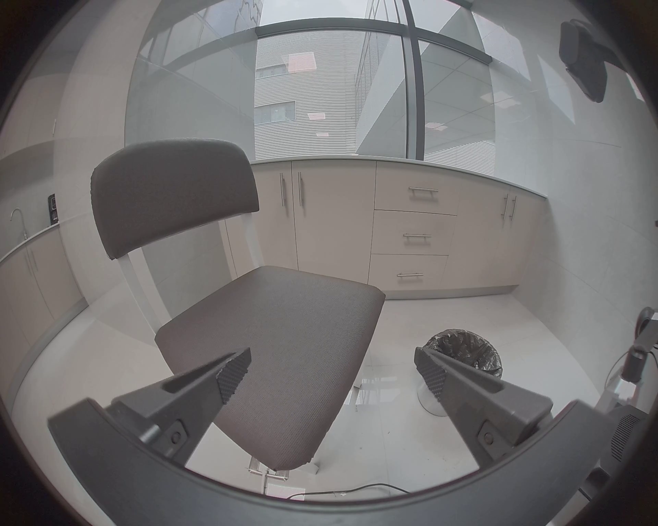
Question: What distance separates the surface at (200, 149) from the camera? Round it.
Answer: 12 in

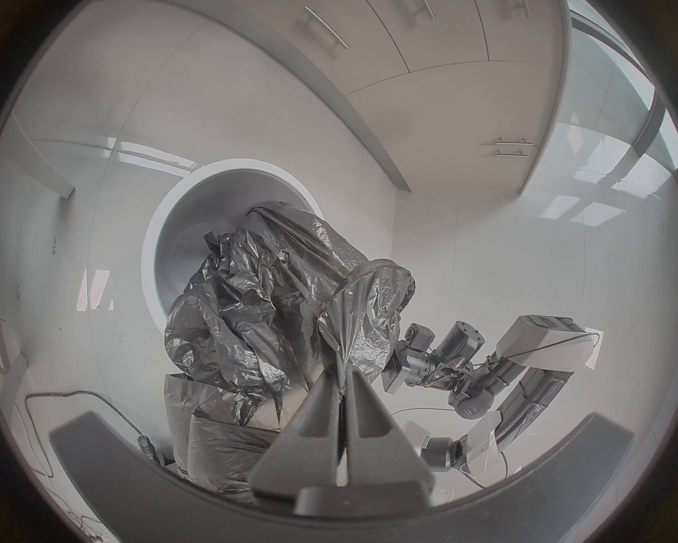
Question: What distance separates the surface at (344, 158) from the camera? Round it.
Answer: 27 in

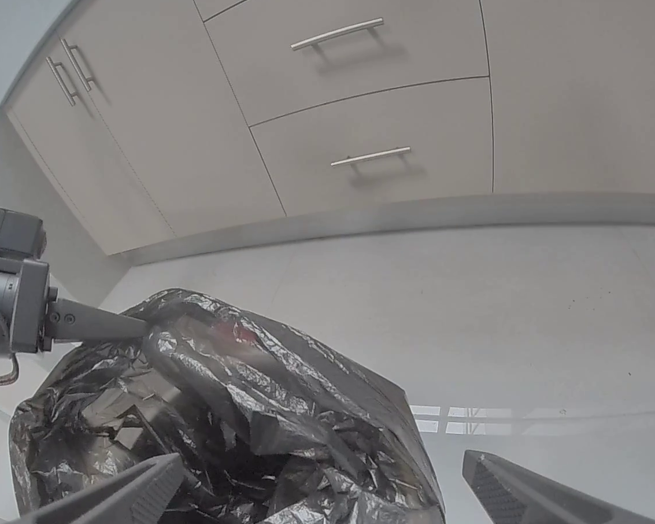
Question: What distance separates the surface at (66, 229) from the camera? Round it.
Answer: 33 in

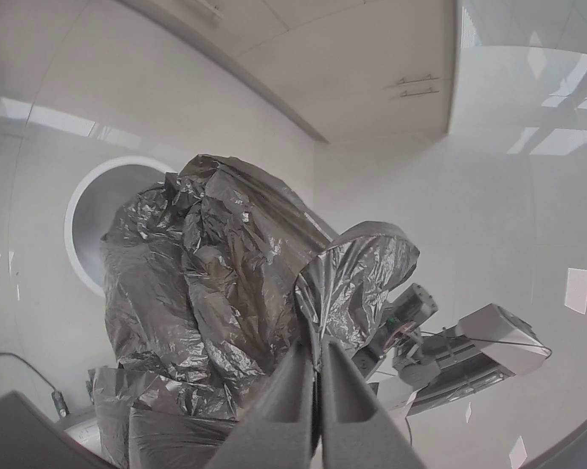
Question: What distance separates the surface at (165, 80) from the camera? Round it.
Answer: 20 in

